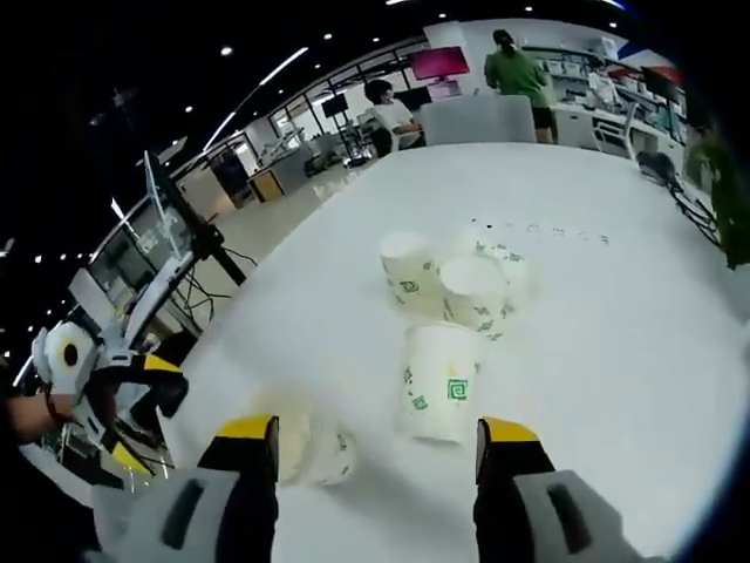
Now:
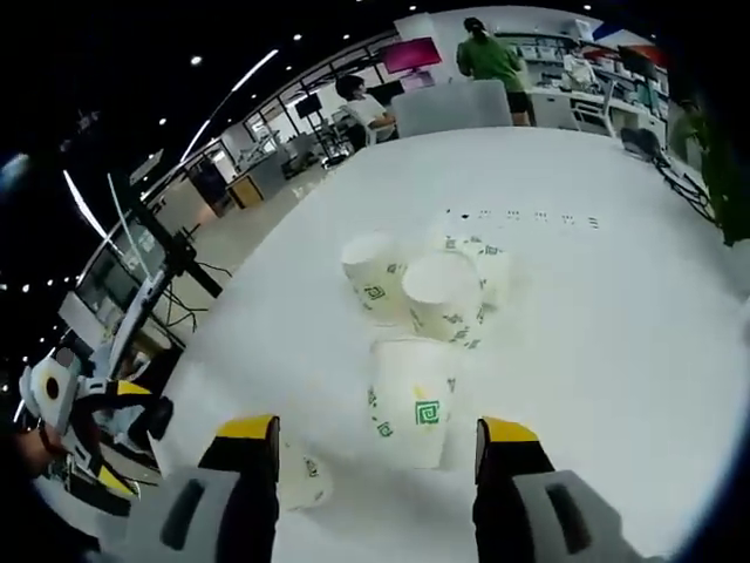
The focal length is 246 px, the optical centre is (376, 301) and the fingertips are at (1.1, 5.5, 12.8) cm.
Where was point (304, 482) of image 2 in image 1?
[333, 457]
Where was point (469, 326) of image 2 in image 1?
[493, 320]
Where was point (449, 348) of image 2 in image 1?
[476, 337]
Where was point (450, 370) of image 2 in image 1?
[477, 355]
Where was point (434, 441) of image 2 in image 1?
[462, 416]
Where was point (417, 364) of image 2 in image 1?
[451, 346]
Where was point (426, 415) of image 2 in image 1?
[456, 392]
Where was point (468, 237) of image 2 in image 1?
[494, 244]
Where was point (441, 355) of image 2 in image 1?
[470, 341]
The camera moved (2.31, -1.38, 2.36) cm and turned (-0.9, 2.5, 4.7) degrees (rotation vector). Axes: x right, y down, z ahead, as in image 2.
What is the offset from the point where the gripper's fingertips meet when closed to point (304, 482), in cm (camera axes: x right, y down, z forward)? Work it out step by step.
In image 1: (333, 457)
Lens distortion: too large to triangulate
Depth by eye: about 13.4 cm
Right of the camera: about -5.1 cm
Down from the camera: about 12.8 cm
From the fingertips = (right, down, depth) - fingertips = (-5.1, 12.8, 13.4) - (1.1, 5.5, 12.8) = (-6.2, 7.3, 0.6) cm
Between the fingers? no
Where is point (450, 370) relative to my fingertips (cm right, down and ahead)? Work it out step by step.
In image 1: (477, 355)
Lens distortion: small
Corrected for the turn = (477, 355) rotated by (0.9, -2.5, -4.7) degrees = (468, 342)
Parallax in y = 342 - 370 = -28 px
Pixels from centre = 342 - 301 = 41 px
Depth = (focal length * move down - pixels from centre * move ahead) / parallax = (246 * (-1.38) - 41 * 2.36) / (-28) = (-339.48 - 96.76) / (-28) = -436.24 / (-28) = 15.6 cm
Right of the camera: about 5.0 cm
Down from the camera: about 4.6 cm
From the fingertips = (right, down, depth) - fingertips = (5.0, 4.6, 15.6) - (1.1, 5.5, 12.8) = (3.9, -0.9, 2.8) cm
Between the fingers? no
